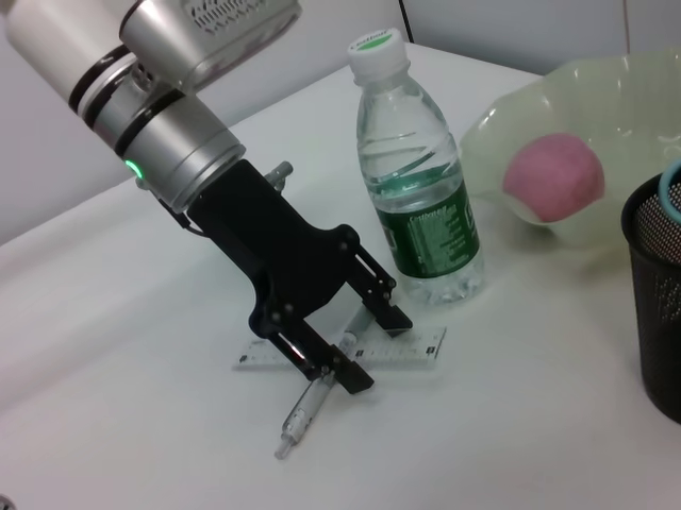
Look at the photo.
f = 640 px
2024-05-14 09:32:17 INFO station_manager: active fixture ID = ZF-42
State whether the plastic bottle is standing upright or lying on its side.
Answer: Standing upright
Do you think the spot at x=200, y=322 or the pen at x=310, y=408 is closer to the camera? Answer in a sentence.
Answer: That's the pen at x=310, y=408.
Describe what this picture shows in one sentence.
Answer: A silver and black robot gripper is positioned over a pen lying across a clear ruler on a white table, with a water bottle, a pale green bowl holding a pink round object, and a black mesh container nearby.
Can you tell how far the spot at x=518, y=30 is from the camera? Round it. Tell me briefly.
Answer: Approximately 68cm.
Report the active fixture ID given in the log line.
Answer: The active fixture ID is ZF-42.
